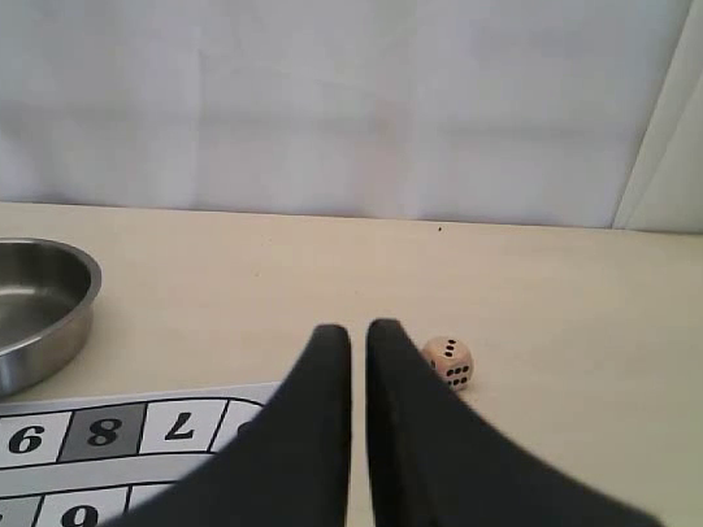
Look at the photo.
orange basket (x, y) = not visible
can see the die = yes
the spot at pixel 304,98 vs the spot at pixel 112,480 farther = the spot at pixel 304,98
